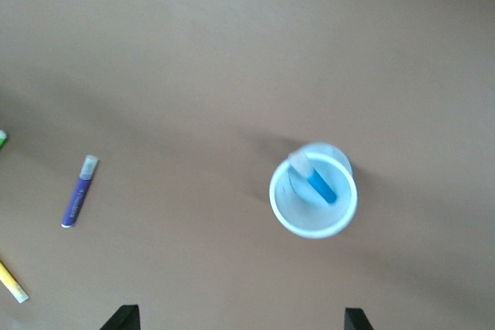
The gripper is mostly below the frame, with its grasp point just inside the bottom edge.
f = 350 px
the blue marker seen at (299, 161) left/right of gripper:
right
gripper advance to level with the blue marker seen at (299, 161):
18.9 centimeters
